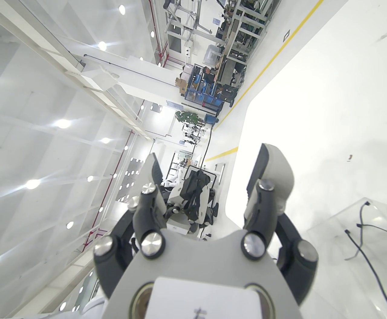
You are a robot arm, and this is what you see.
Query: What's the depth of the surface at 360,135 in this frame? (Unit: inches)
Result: That's 8.3 inches.
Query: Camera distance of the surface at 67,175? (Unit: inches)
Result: Looks like 176.5 inches.
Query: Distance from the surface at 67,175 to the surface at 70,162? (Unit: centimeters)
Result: I'd say 41.8 centimeters.
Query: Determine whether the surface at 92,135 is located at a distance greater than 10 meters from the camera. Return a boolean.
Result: False
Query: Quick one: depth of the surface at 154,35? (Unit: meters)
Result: 5.552 meters from the camera.
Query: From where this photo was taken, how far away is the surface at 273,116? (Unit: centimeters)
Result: 46.6 centimeters.
